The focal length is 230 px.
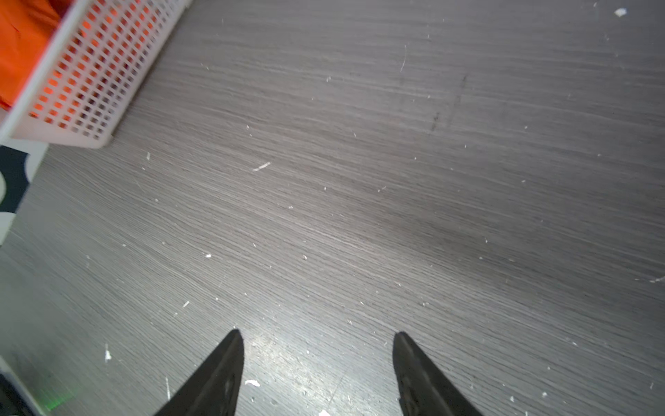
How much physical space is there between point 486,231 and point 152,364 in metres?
0.371

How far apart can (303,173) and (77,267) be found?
0.353 m

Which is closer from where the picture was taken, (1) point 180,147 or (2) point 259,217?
(2) point 259,217

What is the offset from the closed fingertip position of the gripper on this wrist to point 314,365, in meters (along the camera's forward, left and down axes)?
(0.123, 0.002, 0.085)

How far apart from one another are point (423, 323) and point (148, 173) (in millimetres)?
376

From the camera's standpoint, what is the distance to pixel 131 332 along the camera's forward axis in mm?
284

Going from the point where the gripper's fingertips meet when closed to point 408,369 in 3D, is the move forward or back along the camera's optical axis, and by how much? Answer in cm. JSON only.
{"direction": "back", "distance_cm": 2.0}

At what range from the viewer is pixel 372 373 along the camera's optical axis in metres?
0.203

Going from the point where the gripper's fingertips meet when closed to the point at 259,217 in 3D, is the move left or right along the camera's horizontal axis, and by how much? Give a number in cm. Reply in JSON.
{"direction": "left", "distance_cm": 6.5}

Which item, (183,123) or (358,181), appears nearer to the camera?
(358,181)

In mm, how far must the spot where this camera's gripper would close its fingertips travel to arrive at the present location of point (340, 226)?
146

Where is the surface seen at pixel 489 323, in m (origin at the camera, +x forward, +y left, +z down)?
(0.186, -0.137, 0.085)

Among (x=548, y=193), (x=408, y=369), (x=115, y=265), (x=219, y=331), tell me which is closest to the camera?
(x=408, y=369)

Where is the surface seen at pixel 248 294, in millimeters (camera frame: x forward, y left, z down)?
(249, 75, 84)

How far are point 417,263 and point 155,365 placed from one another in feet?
1.002

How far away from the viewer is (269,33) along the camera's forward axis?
308 mm

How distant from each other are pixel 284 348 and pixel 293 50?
0.320 meters

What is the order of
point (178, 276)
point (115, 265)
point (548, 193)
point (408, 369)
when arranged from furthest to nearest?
point (115, 265) > point (178, 276) > point (548, 193) > point (408, 369)

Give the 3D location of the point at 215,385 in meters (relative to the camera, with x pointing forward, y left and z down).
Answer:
(0.072, 0.032, 0.051)

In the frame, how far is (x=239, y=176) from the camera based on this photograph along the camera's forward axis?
0.918 ft

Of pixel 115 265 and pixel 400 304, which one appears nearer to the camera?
pixel 400 304

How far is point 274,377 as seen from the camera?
22.6 centimetres

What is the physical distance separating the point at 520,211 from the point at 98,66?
494mm

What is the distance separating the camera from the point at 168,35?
14.31 inches

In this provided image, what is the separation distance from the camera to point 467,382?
183 millimetres

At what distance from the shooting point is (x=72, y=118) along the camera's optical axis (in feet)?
0.976

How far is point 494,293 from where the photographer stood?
0.189 meters
